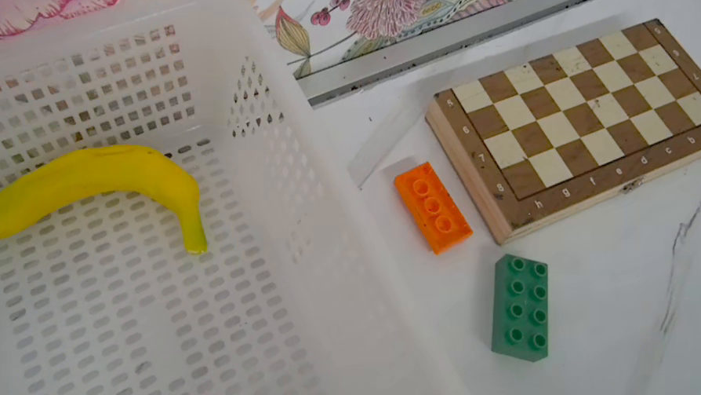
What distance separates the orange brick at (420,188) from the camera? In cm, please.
41.3
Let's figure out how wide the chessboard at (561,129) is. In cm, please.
12.5
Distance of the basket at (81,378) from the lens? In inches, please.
13.3
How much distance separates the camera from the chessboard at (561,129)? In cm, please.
42.4
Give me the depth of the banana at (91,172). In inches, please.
14.3
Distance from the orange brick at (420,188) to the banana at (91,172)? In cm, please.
24.3
